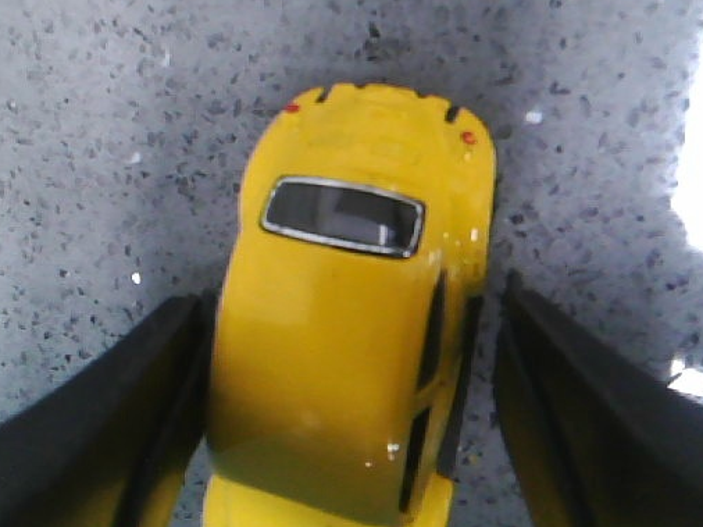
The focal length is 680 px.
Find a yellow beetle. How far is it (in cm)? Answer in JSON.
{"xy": [360, 257], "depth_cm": 10.5}
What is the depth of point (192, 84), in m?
0.152
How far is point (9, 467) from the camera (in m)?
0.067
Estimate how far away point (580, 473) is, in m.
0.085
